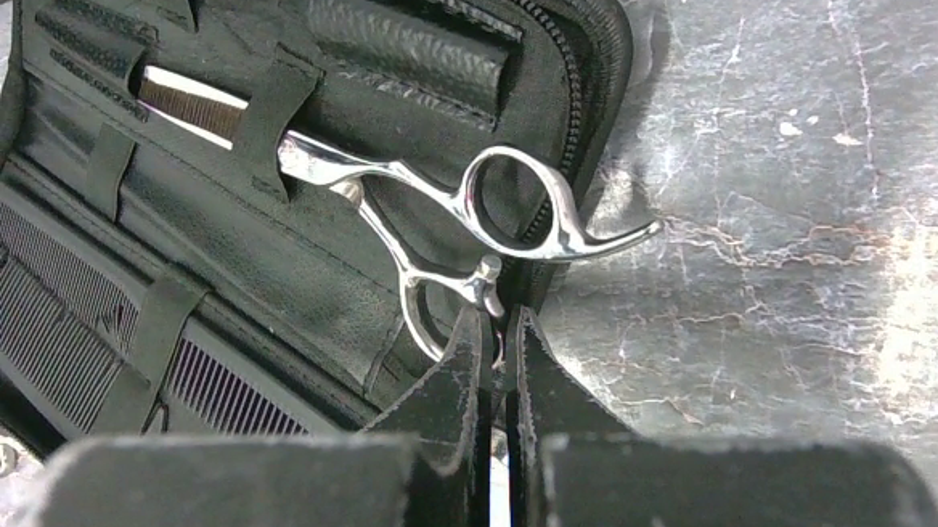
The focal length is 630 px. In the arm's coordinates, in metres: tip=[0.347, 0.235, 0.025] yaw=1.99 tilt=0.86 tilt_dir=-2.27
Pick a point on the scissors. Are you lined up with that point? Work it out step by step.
Scissors: pixel (169, 95)
Going straight down, the gripper lands at: (523, 312)
Gap right in the picture: about -0.105 m
Gap up in the picture: about 0.058 m
Picture right, in the arm's axes = (cos(yaw), sin(yaw)) = (cos(1.99), sin(1.99)) = (-0.407, 0.913)
Picture up, in the arm's axes = (-sin(yaw), cos(yaw)) = (-0.913, -0.407)
Move = gap right * picture right + gap up * picture up = -0.105 * (-0.407, 0.913) + 0.058 * (-0.913, -0.407) = (-0.010, -0.119) m
Target = tip + move = (0.347, 0.235) + (-0.010, -0.119) = (0.337, 0.116) m
Distance to move = sqrt((-0.010)^2 + (-0.119)^2) = 0.119 m
Lined up (within 0.02 m)? 0.119 >= 0.02, so no
